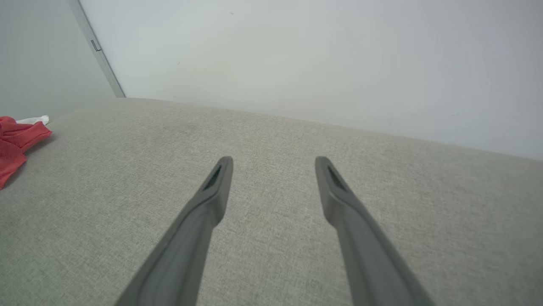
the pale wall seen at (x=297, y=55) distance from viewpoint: 45.7 cm
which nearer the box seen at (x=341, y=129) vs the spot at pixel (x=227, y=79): Not in frame
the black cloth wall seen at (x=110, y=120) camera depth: No black cloth wall visible
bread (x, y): Not in the image
